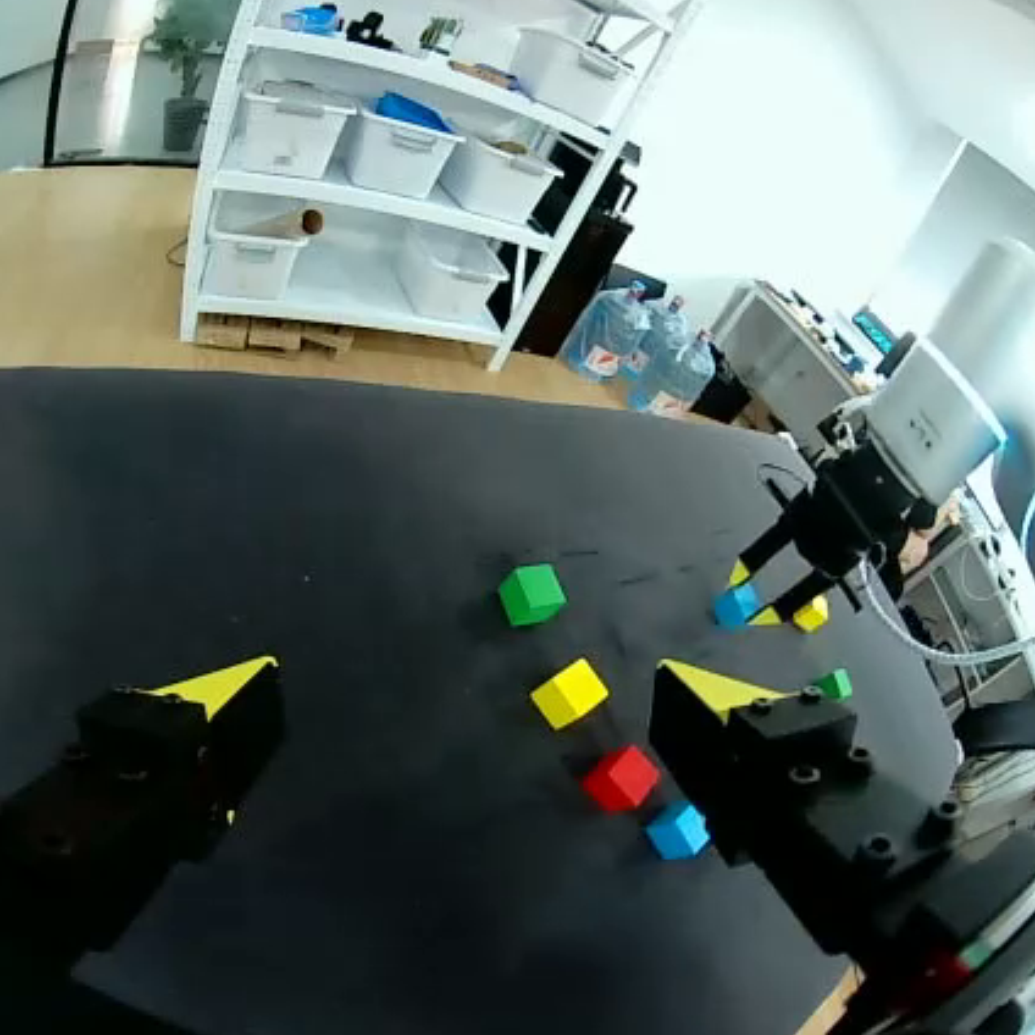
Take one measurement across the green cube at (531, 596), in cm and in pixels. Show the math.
True size ≈ 4.0 cm
Edge pixels: (520, 567), (542, 622)
Size in pixels = √((542 - 520)² + (622 - 567)²) = 59 px
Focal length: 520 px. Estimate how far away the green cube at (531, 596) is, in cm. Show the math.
Depth = focal length · true size / size in pixels = 520 · 4.0 / 59 = 35.3 cm
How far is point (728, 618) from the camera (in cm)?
40.9
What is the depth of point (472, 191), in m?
1.33
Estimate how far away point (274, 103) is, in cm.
94.4
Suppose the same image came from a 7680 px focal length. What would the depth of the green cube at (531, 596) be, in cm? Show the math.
Depth = focal length · true size / size in pixels = 7680 · 4.0 / 59 = 520.7 cm
